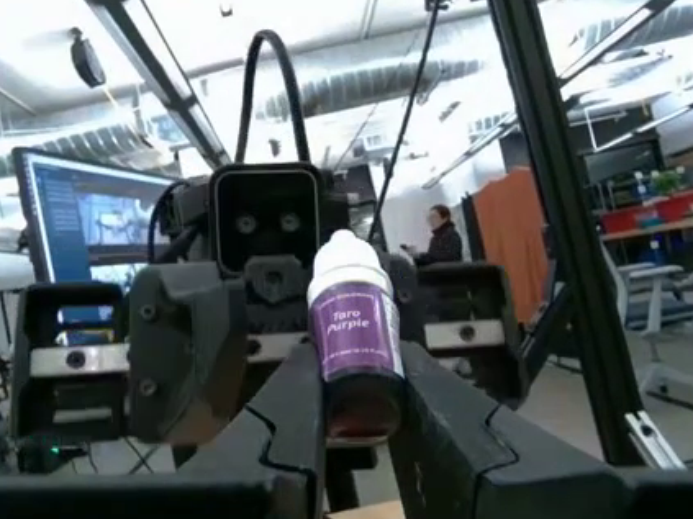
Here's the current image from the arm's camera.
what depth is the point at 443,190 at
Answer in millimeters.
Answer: 5273 millimeters
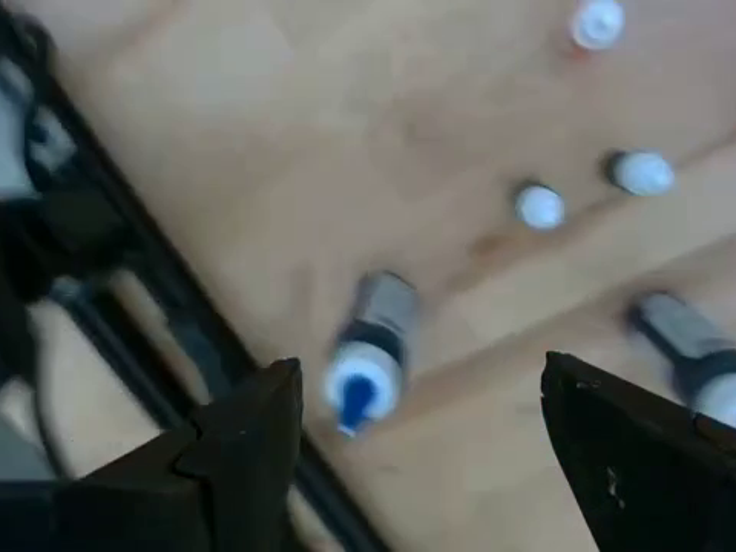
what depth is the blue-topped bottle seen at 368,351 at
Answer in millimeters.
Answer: 213 millimeters
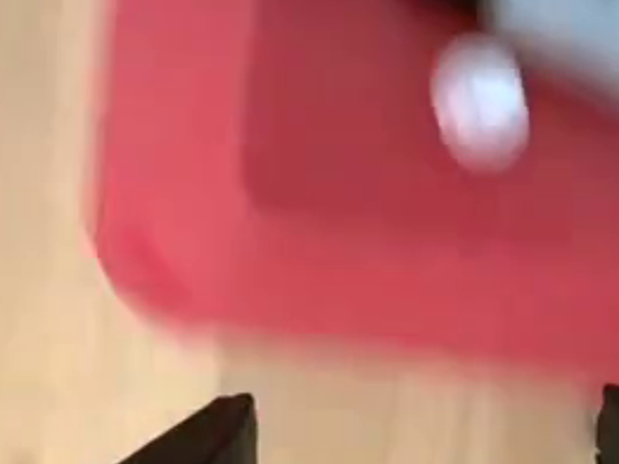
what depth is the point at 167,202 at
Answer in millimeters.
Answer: 191 millimeters
